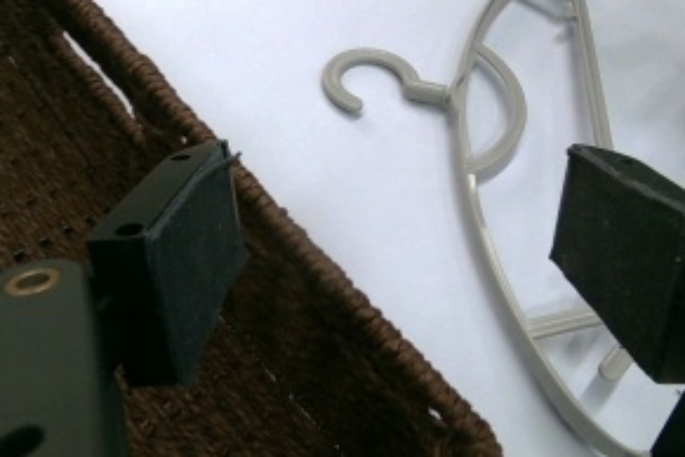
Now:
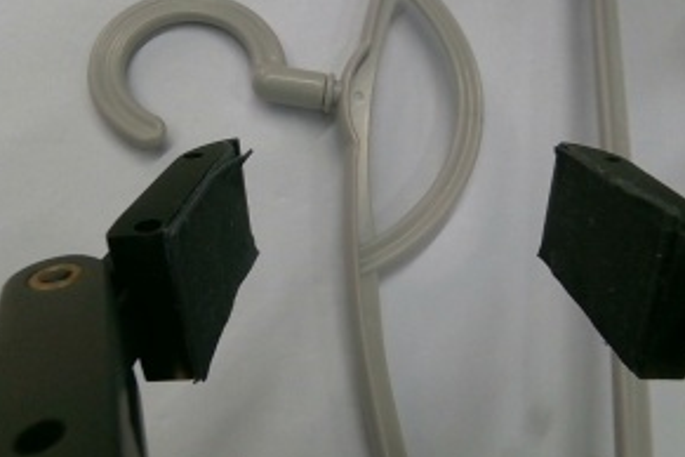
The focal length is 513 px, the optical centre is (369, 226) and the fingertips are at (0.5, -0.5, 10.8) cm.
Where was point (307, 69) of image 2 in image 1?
[433, 82]
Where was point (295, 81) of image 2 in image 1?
[428, 87]
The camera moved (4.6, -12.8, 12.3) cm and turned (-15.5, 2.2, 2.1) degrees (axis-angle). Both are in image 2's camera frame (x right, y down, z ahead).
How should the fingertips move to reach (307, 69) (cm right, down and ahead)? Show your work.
In image 1: (433, 82)
Lens distortion: small
With the camera's turn undone = (433, 82) rotated by (15.5, -2.2, -2.1) degrees = (411, -86)
Parallax in y = -86 - 69 = -155 px
Pixels from centre = -86 - 226 = -312 px
Depth = (focal length · move down - pixels from centre · move ahead) / parallax = (513 · (-12.8) - (-312) · 12.3) / (-155) = (-6566.4 - (-3837.6)) / (-155) = -2728.8 / (-155) = 17.6 cm
Right of the camera = (x - centre x) · depth / focal length = (307 - 369) · 17.6 / 513 = -2.1 cm
Down from the camera = (y - centre y) · depth / focal length = (69 - 226) · 17.6 / 513 = -5.4 cm
Offset = (right, down, depth) - fingertips = (-2.1, -5.4, 17.6) - (0.5, -0.5, 10.8) = (-2.6, -4.9, 6.8) cm
Is that point where the fingertips would close? no
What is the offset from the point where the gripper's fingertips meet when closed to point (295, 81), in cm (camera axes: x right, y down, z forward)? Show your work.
In image 1: (428, 87)
Lens distortion: small
With the camera's turn undone = (428, 87) rotated by (15.5, -2.2, -2.1) degrees = (405, -79)
Parallax in y = -79 - 81 = -160 px
Pixels from centre = -79 - 226 = -305 px
Depth = (focal length · move down - pixels from centre · move ahead) / parallax = (513 · (-12.8) - (-305) · 12.3) / (-160) = (-6566.4 - (-3751.5)) / (-160) = -2814.9 / (-160) = 17.6 cm
Right of the camera = (x - centre x) · depth / focal length = (295 - 369) · 17.6 / 513 = -2.5 cm
Down from the camera = (y - centre y) · depth / focal length = (81 - 226) · 17.6 / 513 = -5.0 cm
Offset = (right, down, depth) - fingertips = (-2.5, -5.0, 17.6) - (0.5, -0.5, 10.8) = (-3.0, -4.5, 6.8) cm
Is that point where the fingertips would close? no
